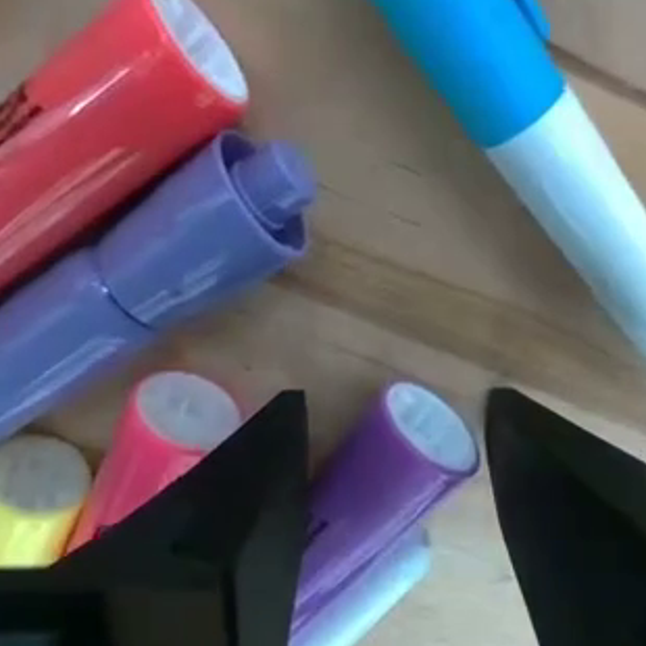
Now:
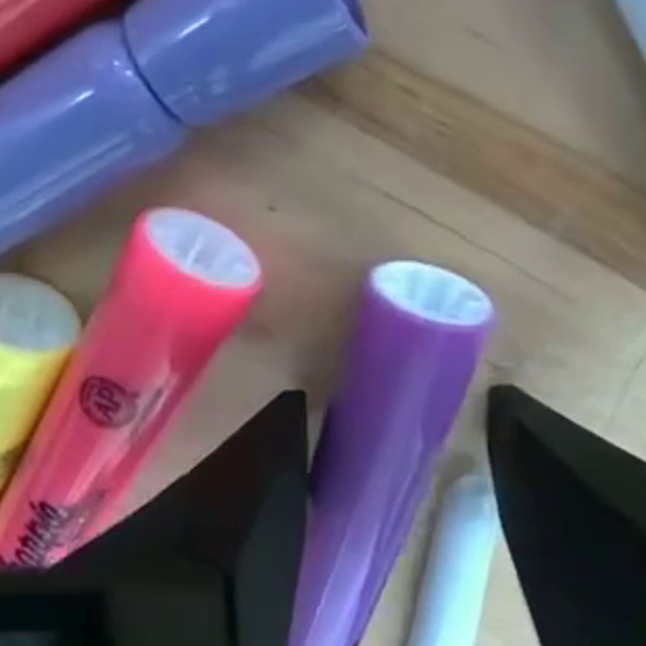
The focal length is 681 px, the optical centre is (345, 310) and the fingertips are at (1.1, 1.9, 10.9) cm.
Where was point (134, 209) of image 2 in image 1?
[130, 379]
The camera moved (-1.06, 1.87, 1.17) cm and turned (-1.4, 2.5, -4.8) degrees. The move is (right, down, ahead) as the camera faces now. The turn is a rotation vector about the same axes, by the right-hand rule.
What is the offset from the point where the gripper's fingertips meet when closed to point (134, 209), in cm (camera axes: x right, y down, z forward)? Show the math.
In image 1: (130, 379)
Lens distortion: small
Without the rotation = (130, 379) rotated by (1.4, -2.5, 4.8) degrees = (93, 343)
Parallax in y = 343 - 209 = 134 px
Pixels from centre = 343 - 310 = 33 px
Depth = (focal length * move down - pixels from centre * move ahead) / parallax = (681 * 1.87 - 33 * 1.17) / 134 = (1273.47 - 38.61) / 134 = 1234.86 / 134 = 9.2 cm
Right of the camera = (x - centre x) * depth / focal length = (134 - 345) * 9.2 / 681 = -2.9 cm
Down from the camera = (y - centre y) * depth / focal length = (209 - 310) * 9.2 / 681 = -1.4 cm
Offset = (right, down, depth) - fingertips = (-2.9, -1.4, 9.2) - (1.1, 1.9, 10.9) = (-4.0, -3.3, -1.7) cm
Would the fingertips close on that exact spot? no
